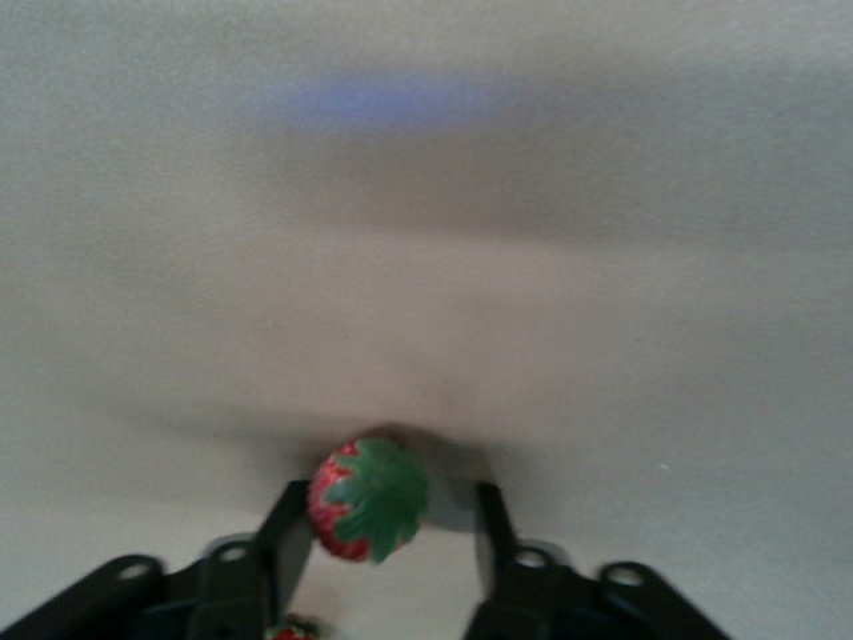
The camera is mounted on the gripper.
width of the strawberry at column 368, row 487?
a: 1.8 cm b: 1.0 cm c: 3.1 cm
c
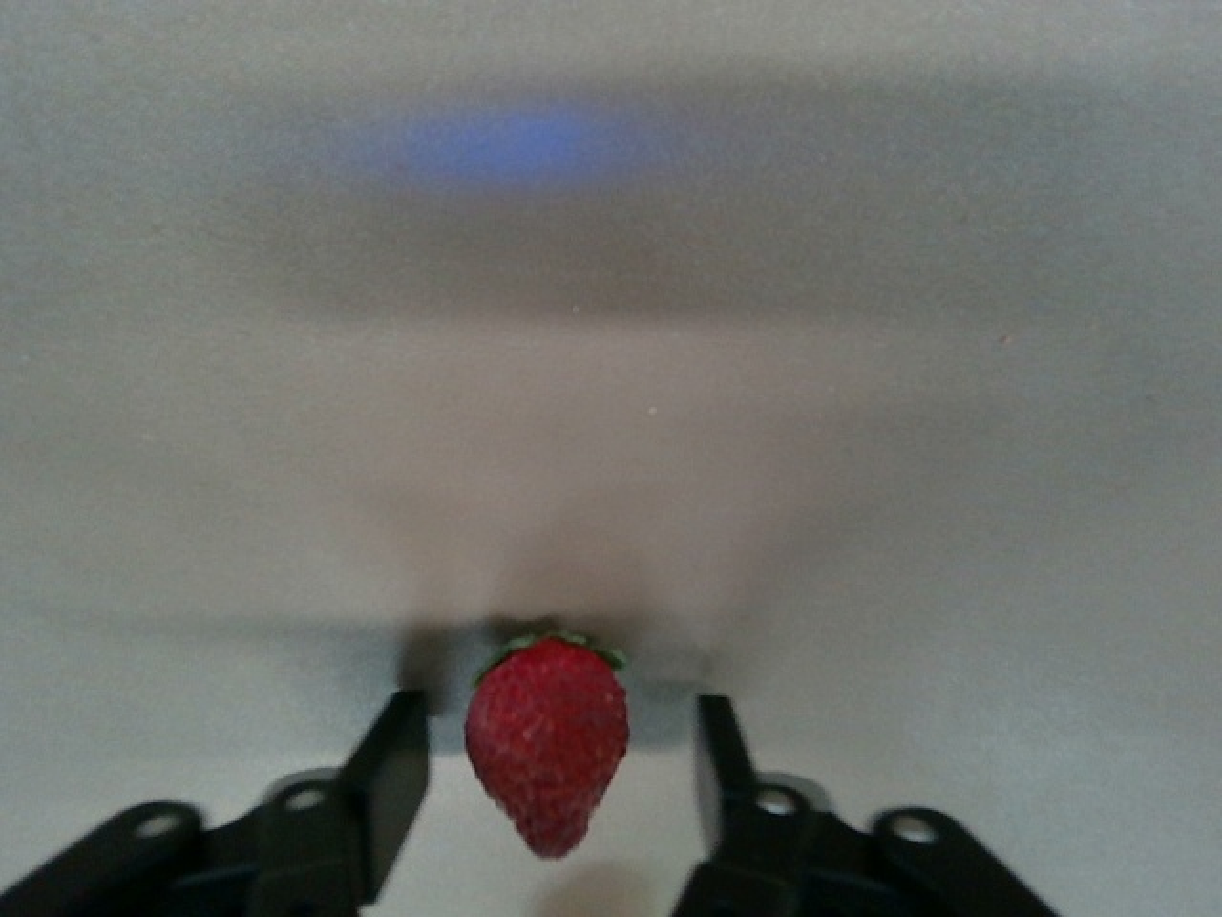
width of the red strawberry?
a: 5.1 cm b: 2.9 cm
b
